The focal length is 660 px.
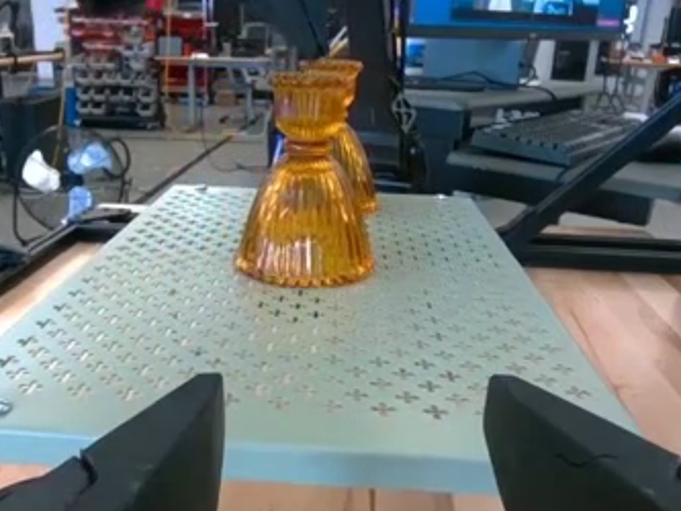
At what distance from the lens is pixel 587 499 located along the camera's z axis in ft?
0.25

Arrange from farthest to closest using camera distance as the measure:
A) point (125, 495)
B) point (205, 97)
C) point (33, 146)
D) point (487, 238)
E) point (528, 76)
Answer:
point (205, 97) → point (33, 146) → point (528, 76) → point (487, 238) → point (125, 495)

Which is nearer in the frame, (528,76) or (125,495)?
(125,495)

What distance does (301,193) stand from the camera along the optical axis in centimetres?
29.2

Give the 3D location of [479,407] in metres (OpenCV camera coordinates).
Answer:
(0.043, 0.047, 0.206)

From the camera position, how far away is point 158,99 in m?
3.59

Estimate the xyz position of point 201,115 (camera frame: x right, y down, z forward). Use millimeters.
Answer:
(-816, -814, 3852)

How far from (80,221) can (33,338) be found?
1.765 feet

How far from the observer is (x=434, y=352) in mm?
239

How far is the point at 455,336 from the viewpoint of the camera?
25.1 centimetres

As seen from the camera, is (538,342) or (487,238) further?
(487,238)

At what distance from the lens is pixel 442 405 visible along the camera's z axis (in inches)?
8.11

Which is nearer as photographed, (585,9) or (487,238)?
(487,238)

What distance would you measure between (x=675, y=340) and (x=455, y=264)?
1.047 ft

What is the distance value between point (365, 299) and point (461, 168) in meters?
0.66

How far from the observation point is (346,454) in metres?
0.18

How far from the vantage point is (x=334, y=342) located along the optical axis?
0.24 metres

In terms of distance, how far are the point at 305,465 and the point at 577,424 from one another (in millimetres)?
113

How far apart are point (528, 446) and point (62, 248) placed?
0.67 meters

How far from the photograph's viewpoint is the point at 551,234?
724 millimetres

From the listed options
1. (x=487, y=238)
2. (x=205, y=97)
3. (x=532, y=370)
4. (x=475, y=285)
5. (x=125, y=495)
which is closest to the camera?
(x=125, y=495)

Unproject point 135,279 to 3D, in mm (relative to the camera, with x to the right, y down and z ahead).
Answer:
(-91, 11, 289)

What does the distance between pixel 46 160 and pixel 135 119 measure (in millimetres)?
1247
